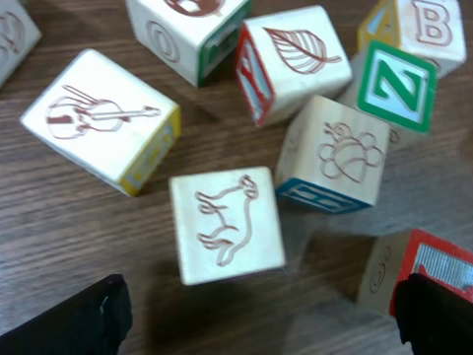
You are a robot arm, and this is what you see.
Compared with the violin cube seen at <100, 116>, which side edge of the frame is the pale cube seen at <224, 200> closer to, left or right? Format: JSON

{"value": "right"}

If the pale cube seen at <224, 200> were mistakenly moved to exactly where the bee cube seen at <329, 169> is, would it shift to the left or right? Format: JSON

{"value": "right"}

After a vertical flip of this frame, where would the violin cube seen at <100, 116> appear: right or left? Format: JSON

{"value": "left"}

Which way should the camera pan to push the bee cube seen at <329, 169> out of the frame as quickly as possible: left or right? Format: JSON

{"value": "left"}

